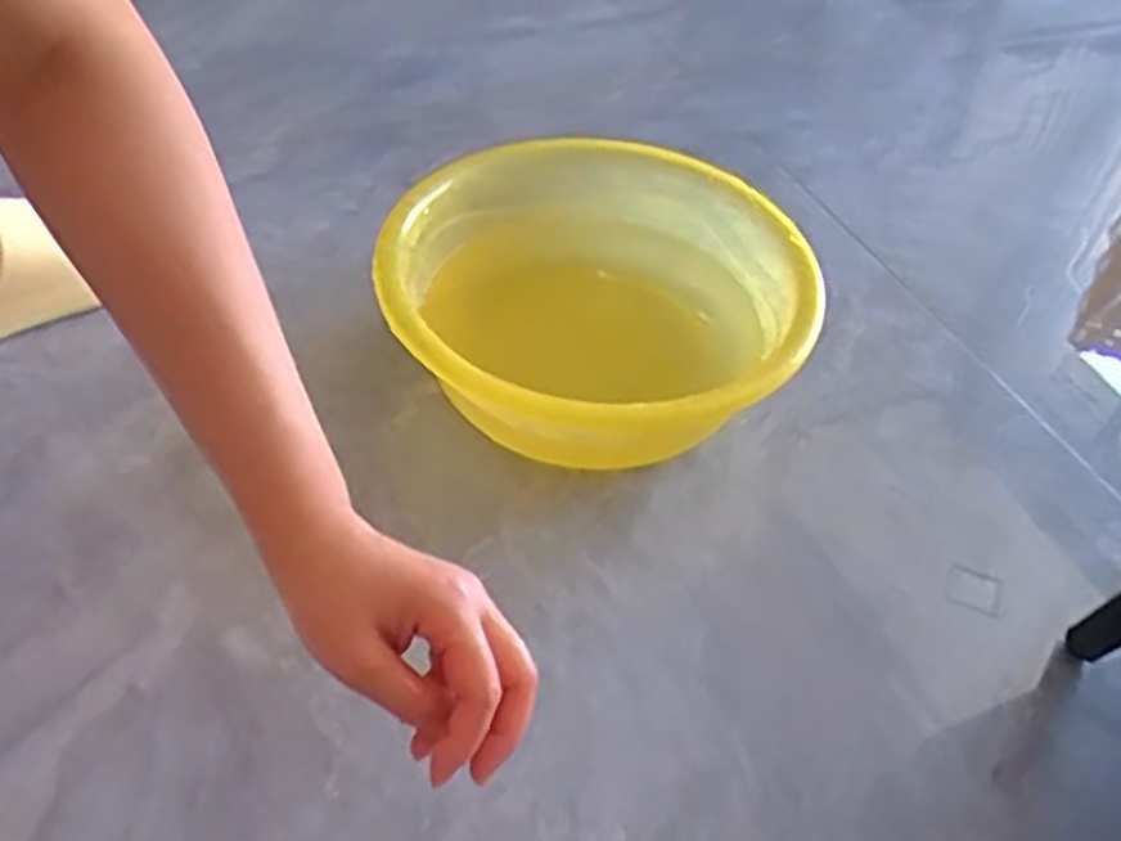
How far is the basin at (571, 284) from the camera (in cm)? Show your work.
Edge pixels: (377, 302), (824, 302)
Physical size: about 30.8 cm
Size in the image = 824 - 377 = 447 px
Focal length: about 1000 px
Depth = focal length * physical size / size in the image = 1000 * 30.8 / 447 = 68.9 cm
